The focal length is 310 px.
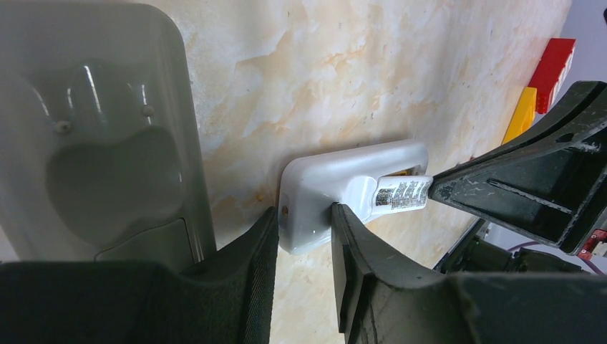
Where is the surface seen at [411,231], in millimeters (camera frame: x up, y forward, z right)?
(-61, 315, 105)

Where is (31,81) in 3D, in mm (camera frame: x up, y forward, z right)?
(17, 59, -53)

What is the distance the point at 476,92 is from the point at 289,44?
0.260 meters

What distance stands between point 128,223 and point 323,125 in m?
0.102

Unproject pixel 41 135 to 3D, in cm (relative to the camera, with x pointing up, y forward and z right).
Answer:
(0.8, 6.2, -5.4)

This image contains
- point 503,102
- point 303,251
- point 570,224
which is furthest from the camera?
point 503,102

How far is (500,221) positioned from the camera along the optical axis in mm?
196

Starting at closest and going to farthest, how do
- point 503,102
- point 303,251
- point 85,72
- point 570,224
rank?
point 85,72, point 303,251, point 570,224, point 503,102

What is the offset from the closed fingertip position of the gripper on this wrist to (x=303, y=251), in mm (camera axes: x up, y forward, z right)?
(-21, 8, -2)

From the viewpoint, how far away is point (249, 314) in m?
0.061

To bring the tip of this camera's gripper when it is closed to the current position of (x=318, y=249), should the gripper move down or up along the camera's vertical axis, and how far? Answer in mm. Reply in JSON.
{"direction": "down", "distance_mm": 29}

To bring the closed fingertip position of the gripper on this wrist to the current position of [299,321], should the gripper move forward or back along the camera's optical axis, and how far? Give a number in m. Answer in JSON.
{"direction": "forward", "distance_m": 0.059}

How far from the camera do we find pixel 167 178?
0.085 metres

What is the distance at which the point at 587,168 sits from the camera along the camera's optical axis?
17.9 centimetres

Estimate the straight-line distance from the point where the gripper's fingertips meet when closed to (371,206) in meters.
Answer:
0.045

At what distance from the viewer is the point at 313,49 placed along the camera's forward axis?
136 mm

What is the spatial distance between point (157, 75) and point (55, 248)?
4.8 centimetres

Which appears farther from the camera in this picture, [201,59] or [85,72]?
[201,59]

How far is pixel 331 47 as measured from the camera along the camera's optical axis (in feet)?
0.471

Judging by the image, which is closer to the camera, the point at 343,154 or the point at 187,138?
the point at 187,138

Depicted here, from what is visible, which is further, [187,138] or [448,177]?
[448,177]

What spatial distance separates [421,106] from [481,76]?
0.125m

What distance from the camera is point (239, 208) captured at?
136mm

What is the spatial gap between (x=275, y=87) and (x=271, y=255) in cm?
6.7

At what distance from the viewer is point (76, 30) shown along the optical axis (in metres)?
0.063

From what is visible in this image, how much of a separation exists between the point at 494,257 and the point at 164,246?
0.531m

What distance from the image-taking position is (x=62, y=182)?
0.068m
